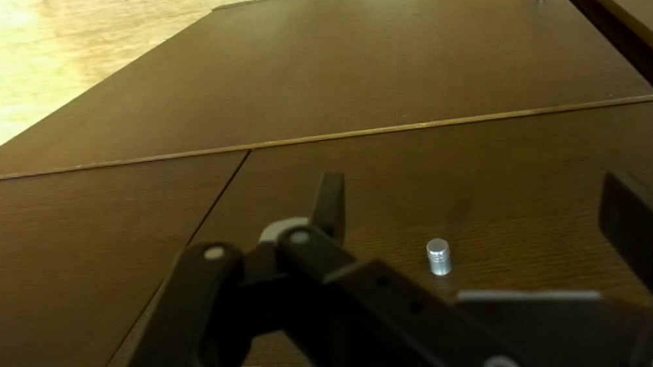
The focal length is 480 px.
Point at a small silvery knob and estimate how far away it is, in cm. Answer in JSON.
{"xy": [439, 258], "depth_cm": 25.2}
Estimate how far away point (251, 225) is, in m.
0.332
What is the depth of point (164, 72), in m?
0.724
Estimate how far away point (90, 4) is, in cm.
118.4
